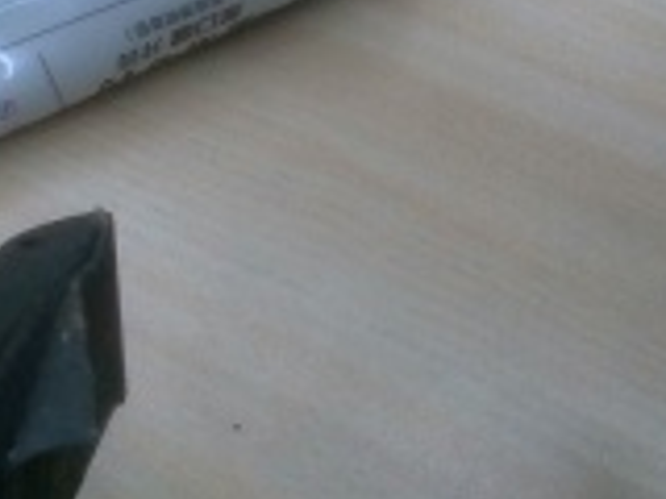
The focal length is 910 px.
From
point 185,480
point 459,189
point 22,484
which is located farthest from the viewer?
point 459,189

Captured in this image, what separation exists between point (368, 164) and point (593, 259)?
39 millimetres

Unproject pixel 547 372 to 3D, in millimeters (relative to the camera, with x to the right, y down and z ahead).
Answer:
(31, 18, 133)

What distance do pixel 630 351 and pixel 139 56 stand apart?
9.0cm

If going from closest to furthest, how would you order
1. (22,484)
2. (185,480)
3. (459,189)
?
(22,484) < (185,480) < (459,189)

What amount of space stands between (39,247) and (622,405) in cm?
8.5

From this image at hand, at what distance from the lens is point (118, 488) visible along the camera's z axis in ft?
0.413

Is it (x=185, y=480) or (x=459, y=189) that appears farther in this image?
(x=459, y=189)

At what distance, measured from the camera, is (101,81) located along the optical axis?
14.8 cm

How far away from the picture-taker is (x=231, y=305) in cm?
13.9

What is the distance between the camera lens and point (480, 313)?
0.138 meters

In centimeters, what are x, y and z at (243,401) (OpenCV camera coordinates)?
(-1.3, 2.2, 13.2)

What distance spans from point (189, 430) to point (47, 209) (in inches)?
1.77

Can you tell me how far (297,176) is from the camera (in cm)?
15.0

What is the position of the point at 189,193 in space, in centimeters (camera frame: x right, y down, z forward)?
(-2.4, -0.9, 14.8)

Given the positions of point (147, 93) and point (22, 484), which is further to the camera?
point (147, 93)

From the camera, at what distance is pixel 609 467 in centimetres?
12.7

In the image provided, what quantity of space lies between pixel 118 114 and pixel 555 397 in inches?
3.39

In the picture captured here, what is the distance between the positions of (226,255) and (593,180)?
6.1 centimetres

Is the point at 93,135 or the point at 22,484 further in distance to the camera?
the point at 93,135

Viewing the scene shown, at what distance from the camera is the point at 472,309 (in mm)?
138

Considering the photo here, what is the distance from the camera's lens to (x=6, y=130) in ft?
0.479

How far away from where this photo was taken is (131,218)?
14.6cm
